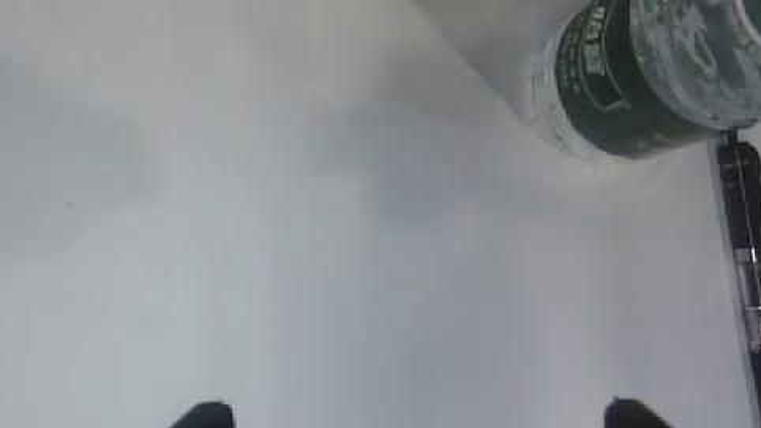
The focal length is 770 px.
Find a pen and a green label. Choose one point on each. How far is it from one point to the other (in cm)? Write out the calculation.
Pen: at (739, 163), depth ≈ 31.0 cm
Green label: at (605, 95), depth ≈ 23.5 cm
Gap in the image plane ≈ 7.4 cm
Depth gap = 31.0 − 23.5 = 7.5 cm
Straight-line distance = √(gap in the image plane² + depth gap²) = √(7.4² + 7.5²) = 10.5 cm
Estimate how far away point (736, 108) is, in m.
0.200
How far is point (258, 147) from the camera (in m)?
0.279
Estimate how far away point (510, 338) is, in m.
0.296
